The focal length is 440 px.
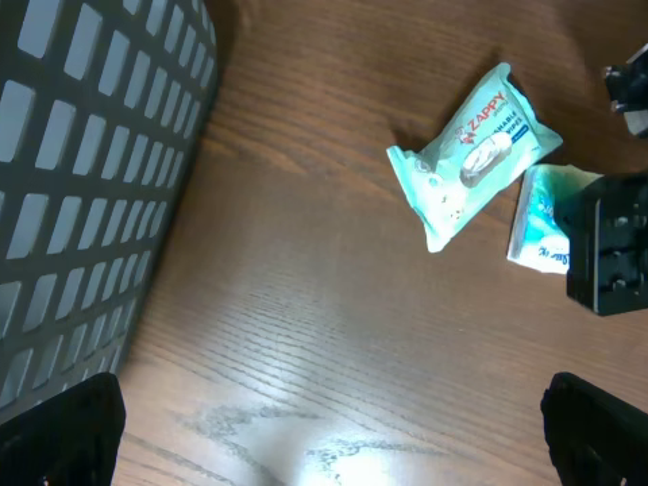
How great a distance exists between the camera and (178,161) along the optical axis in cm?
32.1

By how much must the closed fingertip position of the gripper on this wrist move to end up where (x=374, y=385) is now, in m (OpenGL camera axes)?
(0.040, -0.079, -0.253)

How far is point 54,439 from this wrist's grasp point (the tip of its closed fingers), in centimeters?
5.1

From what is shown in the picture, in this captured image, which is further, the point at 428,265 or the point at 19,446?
the point at 428,265

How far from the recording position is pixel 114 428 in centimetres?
9.6

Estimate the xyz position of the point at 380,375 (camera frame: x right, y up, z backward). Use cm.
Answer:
(4.5, -10.6, -34.7)

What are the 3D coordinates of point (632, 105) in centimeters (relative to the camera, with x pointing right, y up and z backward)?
(15.5, 6.9, -21.7)

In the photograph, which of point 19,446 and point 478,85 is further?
point 478,85

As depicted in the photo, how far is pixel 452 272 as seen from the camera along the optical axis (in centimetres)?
34.0

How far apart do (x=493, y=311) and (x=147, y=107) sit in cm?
27.8

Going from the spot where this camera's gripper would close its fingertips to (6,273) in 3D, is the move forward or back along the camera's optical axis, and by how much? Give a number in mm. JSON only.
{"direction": "forward", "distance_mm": 72}

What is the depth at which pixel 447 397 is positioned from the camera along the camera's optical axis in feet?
1.126

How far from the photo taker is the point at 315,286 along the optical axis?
13.76 inches

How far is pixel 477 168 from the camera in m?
0.300

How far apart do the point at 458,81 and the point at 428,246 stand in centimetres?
12.9

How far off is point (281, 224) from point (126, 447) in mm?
230

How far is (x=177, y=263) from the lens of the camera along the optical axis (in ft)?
1.178

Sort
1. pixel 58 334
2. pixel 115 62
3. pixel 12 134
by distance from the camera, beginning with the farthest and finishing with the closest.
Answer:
pixel 58 334 → pixel 115 62 → pixel 12 134

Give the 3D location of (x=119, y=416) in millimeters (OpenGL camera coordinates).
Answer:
(-46, -39, -99)

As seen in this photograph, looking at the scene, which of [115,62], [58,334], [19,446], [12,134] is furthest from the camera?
[58,334]

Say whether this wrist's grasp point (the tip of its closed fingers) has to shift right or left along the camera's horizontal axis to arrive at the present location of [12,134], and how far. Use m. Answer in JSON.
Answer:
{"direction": "left", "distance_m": 0.104}

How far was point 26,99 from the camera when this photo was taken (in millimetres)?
146

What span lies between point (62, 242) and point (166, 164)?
0.111 meters

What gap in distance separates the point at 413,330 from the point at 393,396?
0.056 m

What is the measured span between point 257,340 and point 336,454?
11.2 centimetres

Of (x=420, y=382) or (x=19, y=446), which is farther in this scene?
(x=420, y=382)

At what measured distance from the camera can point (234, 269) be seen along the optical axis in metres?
0.355
